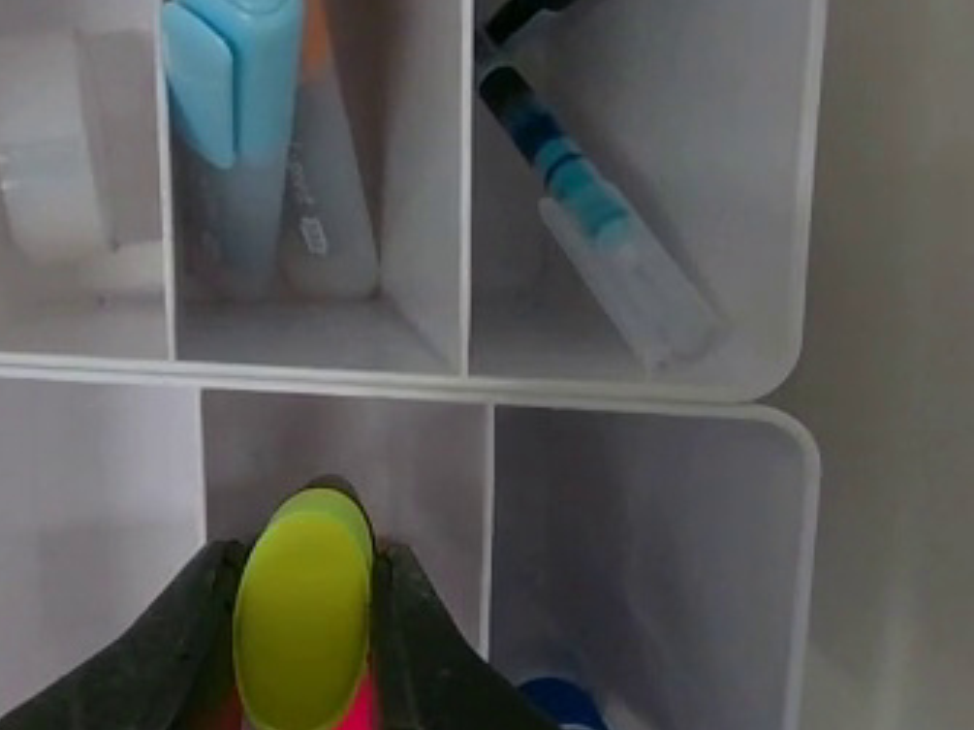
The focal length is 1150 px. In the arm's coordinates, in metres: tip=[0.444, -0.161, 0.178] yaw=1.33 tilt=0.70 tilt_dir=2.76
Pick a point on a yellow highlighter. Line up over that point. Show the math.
Yellow highlighter: pixel (303, 603)
Where the gripper would land: (306, 568)
Error right in the picture ≈ 0.000 m
Error up in the picture ≈ -0.003 m
Picture right, in the arm's axes = (cos(yaw), sin(yaw)) = (cos(1.33), sin(1.33)) = (0.238, 0.971)
Picture up, in the arm's axes = (-sin(yaw), cos(yaw)) = (-0.971, 0.238)
Move = error right × picture right + error up × picture up = 0.000 × (0.238, 0.971) + (-0.003) × (-0.971, 0.238) = (0.003, -0.001) m
Goal = tip + move = (0.444, -0.161) + (0.003, -0.001) = (0.447, -0.162) m
Distance to move = √(0.003² + (-0.001)²) = 0.003 m
Lined up before the move (within 0.02 m)? 0.003 < 0.02, so yes
